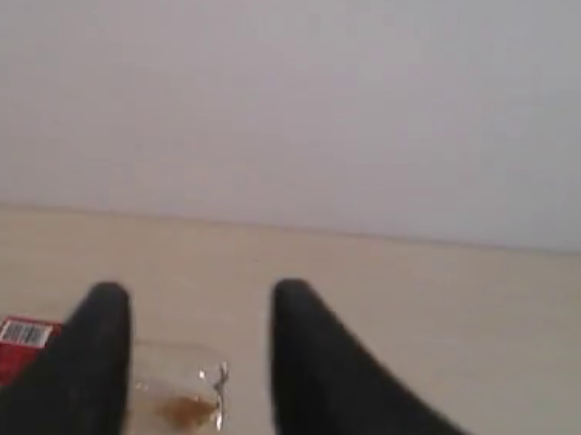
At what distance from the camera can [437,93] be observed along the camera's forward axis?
0.646 meters

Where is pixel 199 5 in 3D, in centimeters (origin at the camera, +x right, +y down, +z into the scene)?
(-7.3, -17.0, 59.7)

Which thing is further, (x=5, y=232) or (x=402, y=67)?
(x=5, y=232)

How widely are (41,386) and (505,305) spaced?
2.121 feet

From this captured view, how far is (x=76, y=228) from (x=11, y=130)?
11.3 centimetres

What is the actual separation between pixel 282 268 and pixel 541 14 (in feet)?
0.994

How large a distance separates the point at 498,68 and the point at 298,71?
0.522 feet

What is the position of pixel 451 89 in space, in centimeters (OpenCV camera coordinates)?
(13.3, -10.7, 64.3)

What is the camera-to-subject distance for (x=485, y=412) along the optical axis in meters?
0.600

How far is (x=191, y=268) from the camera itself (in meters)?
0.695

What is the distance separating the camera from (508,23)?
604 millimetres

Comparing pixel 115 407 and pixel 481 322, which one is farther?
pixel 481 322

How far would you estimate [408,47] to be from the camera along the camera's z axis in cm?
61.8

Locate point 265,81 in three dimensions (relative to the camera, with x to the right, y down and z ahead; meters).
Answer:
(-0.020, -0.115, 0.641)

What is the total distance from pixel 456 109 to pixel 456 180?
76 millimetres

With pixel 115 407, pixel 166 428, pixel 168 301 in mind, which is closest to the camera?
pixel 115 407

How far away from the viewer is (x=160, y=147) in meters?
0.689

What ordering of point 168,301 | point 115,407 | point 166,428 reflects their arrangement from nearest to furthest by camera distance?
1. point 115,407
2. point 166,428
3. point 168,301

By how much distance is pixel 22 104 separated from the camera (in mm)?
662

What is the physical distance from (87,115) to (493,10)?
0.352 meters

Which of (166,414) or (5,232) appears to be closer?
(166,414)

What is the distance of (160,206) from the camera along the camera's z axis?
0.736 meters

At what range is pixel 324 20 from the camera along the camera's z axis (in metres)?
0.604
